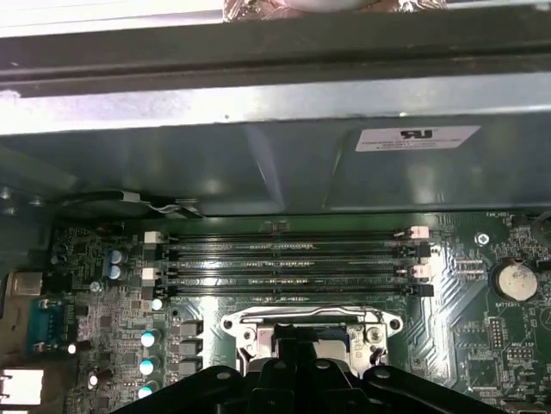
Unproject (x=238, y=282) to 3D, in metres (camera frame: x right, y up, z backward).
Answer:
(-0.022, -0.042, -0.202)

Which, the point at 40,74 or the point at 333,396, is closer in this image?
the point at 40,74

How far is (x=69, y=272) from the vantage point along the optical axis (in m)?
0.21

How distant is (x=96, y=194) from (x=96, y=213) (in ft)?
0.15

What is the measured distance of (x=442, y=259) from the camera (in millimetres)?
196

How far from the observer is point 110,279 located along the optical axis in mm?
210

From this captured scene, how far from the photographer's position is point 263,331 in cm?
18.9

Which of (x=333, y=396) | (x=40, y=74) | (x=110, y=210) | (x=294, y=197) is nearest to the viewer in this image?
(x=40, y=74)

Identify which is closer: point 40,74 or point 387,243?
point 40,74

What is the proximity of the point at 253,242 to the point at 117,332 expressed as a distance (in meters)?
0.10

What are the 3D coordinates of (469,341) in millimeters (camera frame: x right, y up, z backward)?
(108, -72, -187)

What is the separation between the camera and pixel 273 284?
0.20 metres

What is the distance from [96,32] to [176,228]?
0.519 ft

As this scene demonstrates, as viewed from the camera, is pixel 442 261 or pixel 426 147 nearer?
pixel 426 147

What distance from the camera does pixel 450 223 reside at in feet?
0.65

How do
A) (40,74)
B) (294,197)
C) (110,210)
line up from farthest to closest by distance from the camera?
(110,210)
(294,197)
(40,74)

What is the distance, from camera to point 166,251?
199mm

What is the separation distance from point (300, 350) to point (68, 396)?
161 millimetres

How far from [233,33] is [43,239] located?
17.1 centimetres

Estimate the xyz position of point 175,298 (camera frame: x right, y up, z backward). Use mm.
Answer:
(-60, -52, -204)

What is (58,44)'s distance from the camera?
6.1 centimetres

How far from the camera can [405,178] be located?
0.436 ft

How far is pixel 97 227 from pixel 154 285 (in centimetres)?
6.1
